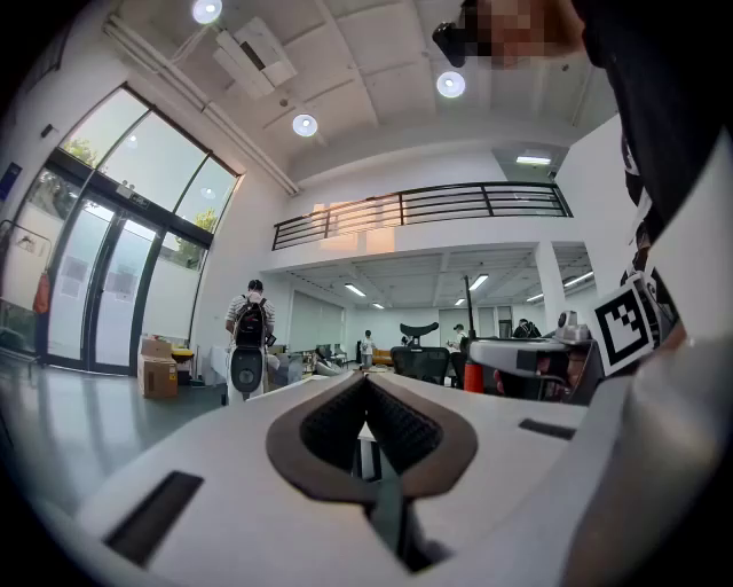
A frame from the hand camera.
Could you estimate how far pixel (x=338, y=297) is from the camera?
The depth is 6938mm.
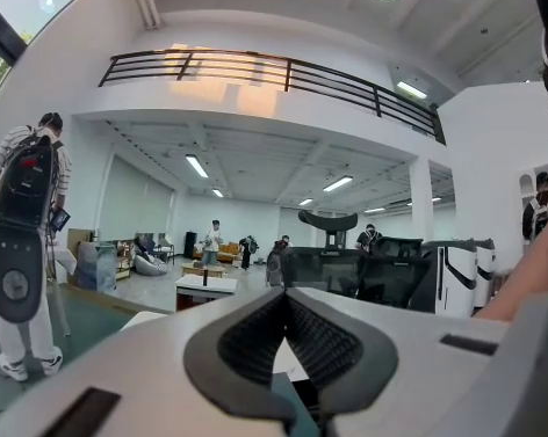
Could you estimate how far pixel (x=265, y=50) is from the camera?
The depth is 2169mm.
